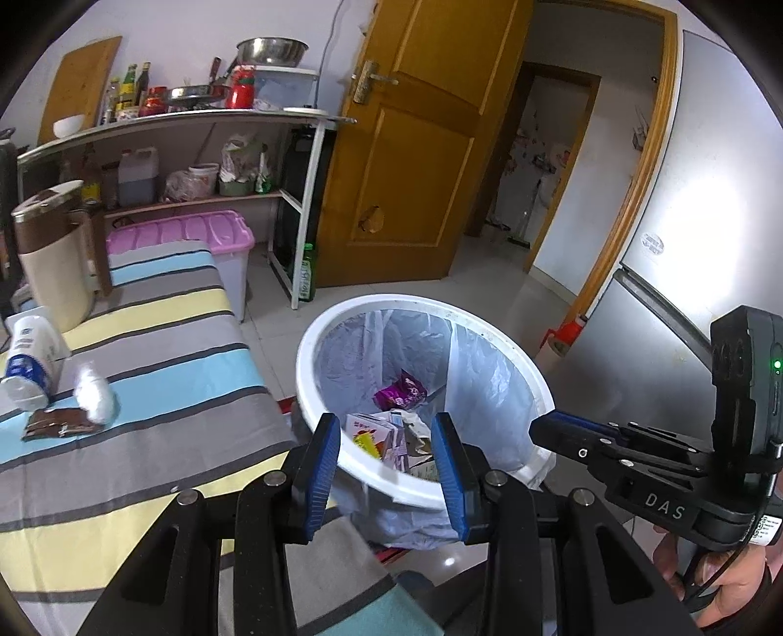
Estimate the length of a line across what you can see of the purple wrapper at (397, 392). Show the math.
Actual size ≈ 4.0 cm
Edges: (391, 384), (410, 408)
Size in the image = √((410 − 391)² + (408 − 384)²) = 31 px
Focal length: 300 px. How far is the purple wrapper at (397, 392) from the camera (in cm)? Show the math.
Depth = focal length × actual size / size in the image = 300 × 4.0 / 31 = 38.7 cm
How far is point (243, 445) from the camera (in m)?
0.165
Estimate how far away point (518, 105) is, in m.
2.010
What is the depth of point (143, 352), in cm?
19.0
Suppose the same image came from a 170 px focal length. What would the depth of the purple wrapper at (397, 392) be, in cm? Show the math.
Depth = focal length × actual size / size in the image = 170 × 4.0 / 31 = 21.9 cm
